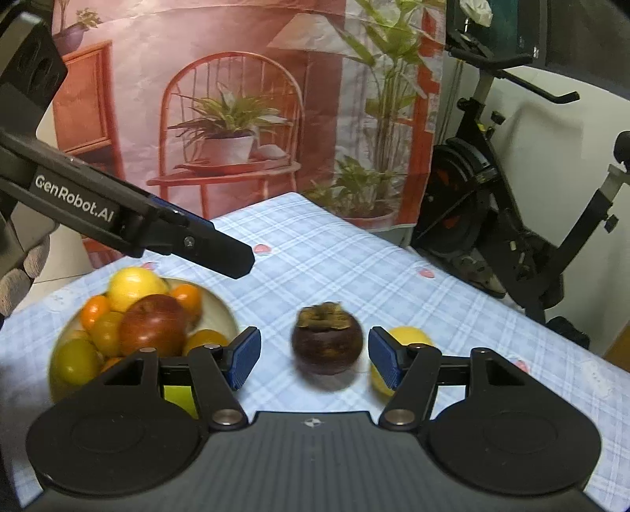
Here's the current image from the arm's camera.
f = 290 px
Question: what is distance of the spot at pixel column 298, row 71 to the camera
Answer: That's 0.723 m.

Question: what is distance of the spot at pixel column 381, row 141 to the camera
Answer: That's 0.923 m.

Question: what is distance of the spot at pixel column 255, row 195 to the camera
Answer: That's 0.904 m.

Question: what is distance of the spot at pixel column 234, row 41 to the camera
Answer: That's 0.617 m.

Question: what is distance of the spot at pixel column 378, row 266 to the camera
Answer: That's 0.383 m.

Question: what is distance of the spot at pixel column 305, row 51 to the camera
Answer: That's 0.692 m.

